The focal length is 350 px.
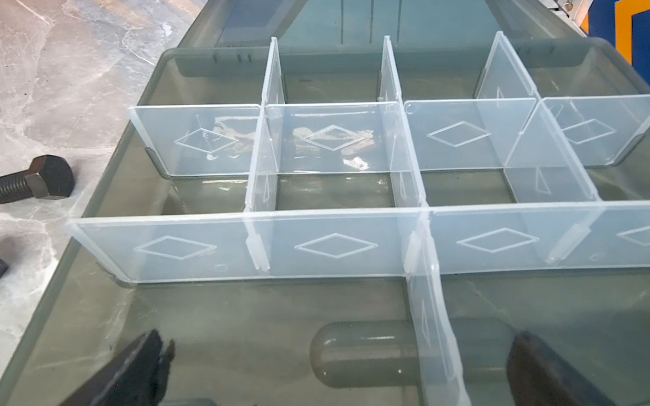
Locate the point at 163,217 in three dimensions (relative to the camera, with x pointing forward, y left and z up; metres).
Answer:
(0.143, 0.063, -0.004)

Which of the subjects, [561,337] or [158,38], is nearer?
[561,337]

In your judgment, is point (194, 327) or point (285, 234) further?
point (194, 327)

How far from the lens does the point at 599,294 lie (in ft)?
0.594

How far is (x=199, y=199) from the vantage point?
220mm

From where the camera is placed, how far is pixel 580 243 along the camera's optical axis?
0.163 m

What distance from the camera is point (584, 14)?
0.383m

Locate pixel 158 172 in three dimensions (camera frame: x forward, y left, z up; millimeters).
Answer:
(219, 101, 19)

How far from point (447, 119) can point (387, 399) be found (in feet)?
0.423

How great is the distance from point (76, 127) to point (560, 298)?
1.071 ft

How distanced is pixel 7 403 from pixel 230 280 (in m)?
0.087

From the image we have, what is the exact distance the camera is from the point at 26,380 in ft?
0.437

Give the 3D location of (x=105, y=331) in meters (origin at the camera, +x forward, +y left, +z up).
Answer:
(0.179, 0.103, -0.055)

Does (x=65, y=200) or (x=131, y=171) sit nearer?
(x=131, y=171)

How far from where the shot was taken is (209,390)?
0.168 metres

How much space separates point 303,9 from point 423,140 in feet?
0.730

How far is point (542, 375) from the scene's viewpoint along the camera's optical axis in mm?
84

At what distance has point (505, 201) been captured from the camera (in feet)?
0.697

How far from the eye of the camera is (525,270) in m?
0.189

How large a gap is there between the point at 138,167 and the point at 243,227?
89mm

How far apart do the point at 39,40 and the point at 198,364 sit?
0.342 metres

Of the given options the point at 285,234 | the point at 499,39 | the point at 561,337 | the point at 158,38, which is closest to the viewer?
the point at 285,234

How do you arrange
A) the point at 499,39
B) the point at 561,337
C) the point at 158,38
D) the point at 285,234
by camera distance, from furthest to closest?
the point at 158,38
the point at 499,39
the point at 561,337
the point at 285,234
